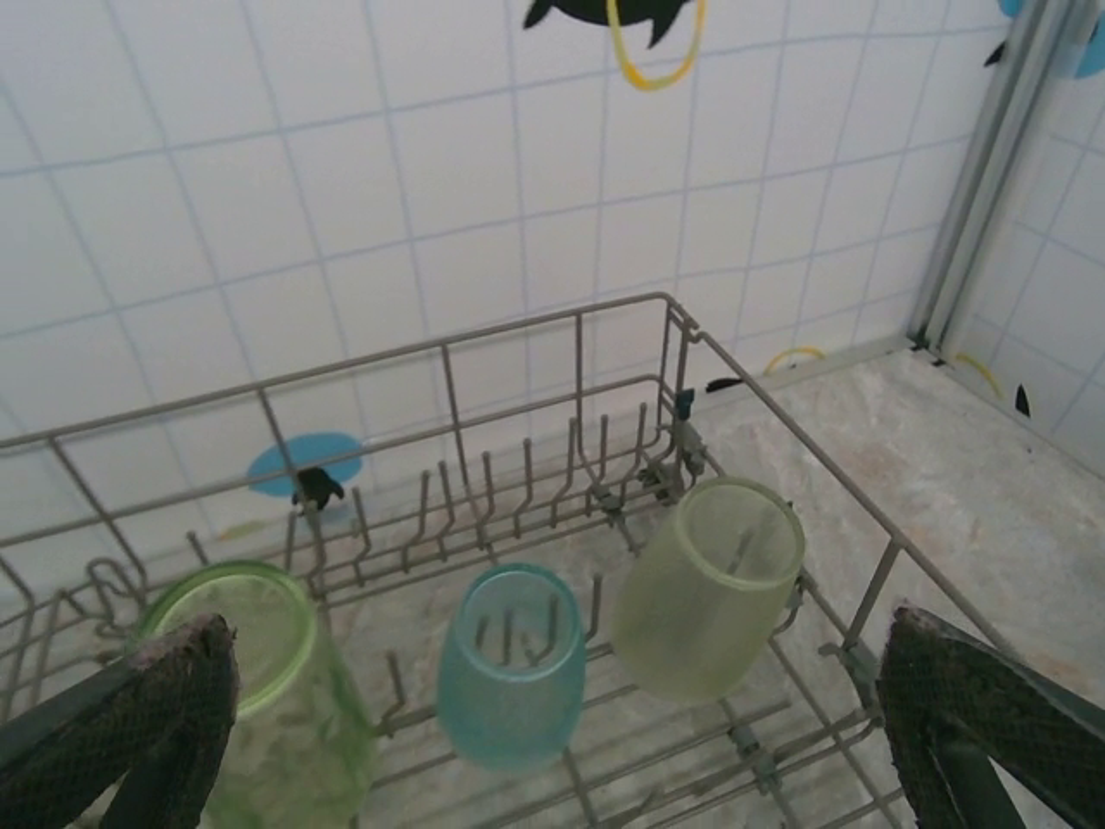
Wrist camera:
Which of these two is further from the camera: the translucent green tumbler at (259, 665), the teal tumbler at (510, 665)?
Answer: the teal tumbler
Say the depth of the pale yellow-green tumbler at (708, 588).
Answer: 29.2 cm
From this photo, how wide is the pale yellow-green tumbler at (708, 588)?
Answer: 7.0 cm
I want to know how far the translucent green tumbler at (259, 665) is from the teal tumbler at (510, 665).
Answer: 9.6 cm
